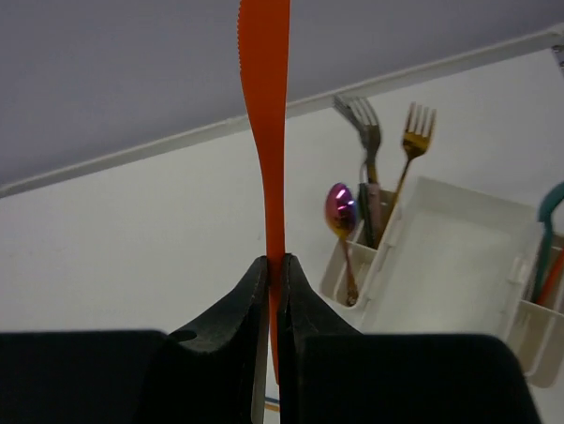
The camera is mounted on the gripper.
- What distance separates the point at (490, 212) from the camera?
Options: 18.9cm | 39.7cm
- 39.7cm
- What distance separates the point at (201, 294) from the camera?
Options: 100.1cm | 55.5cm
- 55.5cm
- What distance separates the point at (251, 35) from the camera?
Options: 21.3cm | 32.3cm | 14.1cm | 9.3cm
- 9.3cm
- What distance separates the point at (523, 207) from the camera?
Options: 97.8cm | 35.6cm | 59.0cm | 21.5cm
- 35.6cm
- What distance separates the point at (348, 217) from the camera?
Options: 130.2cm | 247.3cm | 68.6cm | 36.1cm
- 36.1cm
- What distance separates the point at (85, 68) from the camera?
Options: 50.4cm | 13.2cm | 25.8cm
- 50.4cm
